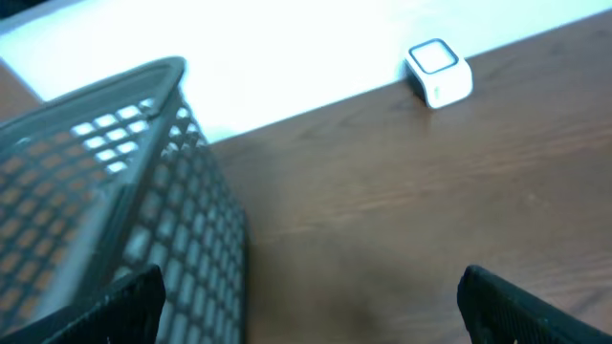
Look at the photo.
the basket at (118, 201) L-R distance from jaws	114 millimeters to the left.
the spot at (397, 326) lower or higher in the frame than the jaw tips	Lower.
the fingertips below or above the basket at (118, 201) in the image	Below.
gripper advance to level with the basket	88 millimeters.
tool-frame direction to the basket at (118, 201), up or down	Down.
